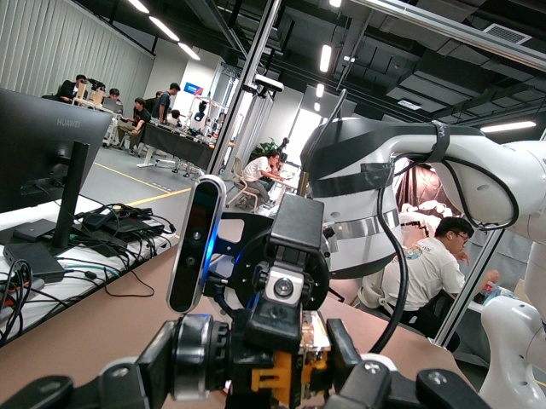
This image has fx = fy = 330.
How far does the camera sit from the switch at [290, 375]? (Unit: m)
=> Estimated at 0.126 metres.
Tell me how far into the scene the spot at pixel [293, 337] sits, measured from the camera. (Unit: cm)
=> It's roughly 12.7 centimetres from the lens.
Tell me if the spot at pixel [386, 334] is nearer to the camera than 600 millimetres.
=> yes
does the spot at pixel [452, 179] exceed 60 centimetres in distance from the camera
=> no
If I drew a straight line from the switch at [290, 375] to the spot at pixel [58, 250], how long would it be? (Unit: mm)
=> About 1052 millimetres apart.
